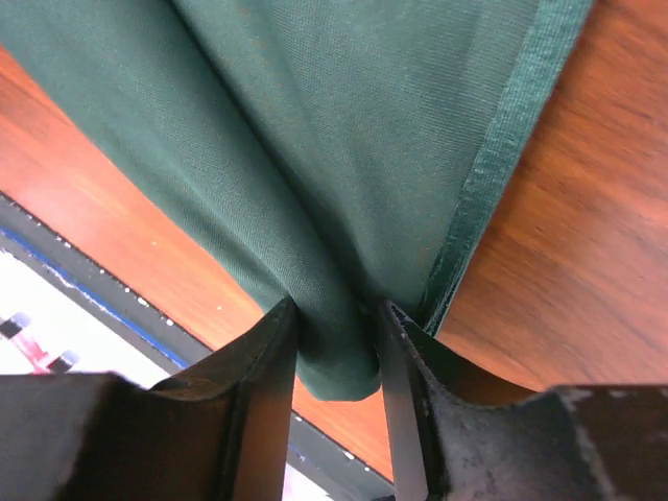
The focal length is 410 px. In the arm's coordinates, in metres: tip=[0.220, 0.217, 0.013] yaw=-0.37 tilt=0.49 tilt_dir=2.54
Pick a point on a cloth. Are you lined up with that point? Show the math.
Cloth: pixel (332, 143)
Spot straight below the gripper: (338, 306)
Gap right in the picture: about -0.003 m
Gap up in the picture: about 0.063 m
Picture right, in the arm's axes = (cos(yaw), sin(yaw)) = (cos(-0.37), sin(-0.37)) = (0.932, -0.362)
Picture up, in the arm's axes = (-sin(yaw), cos(yaw)) = (0.362, 0.932)
Move = gap right * picture right + gap up * picture up = -0.003 * (0.932, -0.362) + 0.063 * (0.362, 0.932) = (0.020, 0.060) m
Target = tip + move = (0.220, 0.217) + (0.020, 0.060) = (0.240, 0.277) m
Distance to move = sqrt(0.020^2 + 0.060^2) = 0.063 m
Lined up (within 0.02 m)? 0.063 >= 0.02, so no
